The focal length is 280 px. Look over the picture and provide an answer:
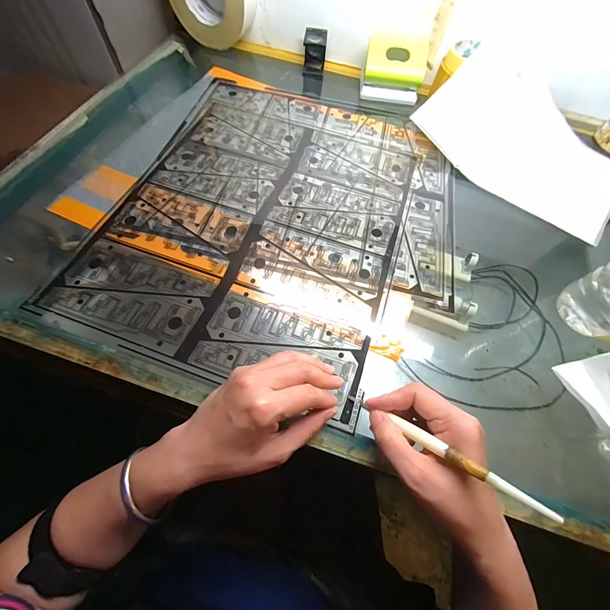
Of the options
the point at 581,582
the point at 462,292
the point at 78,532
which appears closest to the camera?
the point at 78,532

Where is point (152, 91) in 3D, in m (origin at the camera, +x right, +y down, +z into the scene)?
(-0.297, -0.417, 0.550)

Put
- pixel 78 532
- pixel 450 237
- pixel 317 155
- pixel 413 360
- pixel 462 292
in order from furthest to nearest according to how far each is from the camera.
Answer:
pixel 462 292 → pixel 413 360 → pixel 317 155 → pixel 450 237 → pixel 78 532

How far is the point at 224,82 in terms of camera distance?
0.487m

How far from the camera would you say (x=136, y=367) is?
26.9 centimetres

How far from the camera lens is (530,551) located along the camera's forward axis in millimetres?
1125

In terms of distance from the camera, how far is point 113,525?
216mm

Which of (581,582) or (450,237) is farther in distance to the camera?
(581,582)

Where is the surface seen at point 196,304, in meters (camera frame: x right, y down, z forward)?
(-0.114, -0.001, 0.297)

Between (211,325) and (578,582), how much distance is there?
163.2 centimetres

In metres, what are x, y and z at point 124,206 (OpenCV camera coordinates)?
(-0.223, -0.121, 0.348)

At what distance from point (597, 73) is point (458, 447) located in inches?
27.72

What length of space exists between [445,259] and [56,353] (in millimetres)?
427

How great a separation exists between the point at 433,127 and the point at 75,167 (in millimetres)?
555

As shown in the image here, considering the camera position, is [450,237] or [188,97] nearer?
[450,237]

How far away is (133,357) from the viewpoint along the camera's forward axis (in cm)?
27.5

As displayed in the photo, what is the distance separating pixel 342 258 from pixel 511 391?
0.367 m

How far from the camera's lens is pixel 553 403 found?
441 mm

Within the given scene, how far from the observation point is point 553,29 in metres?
0.479

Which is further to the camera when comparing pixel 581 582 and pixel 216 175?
pixel 581 582

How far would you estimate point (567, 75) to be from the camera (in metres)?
0.507

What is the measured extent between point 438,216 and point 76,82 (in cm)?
116.7

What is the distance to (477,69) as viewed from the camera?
1.401ft
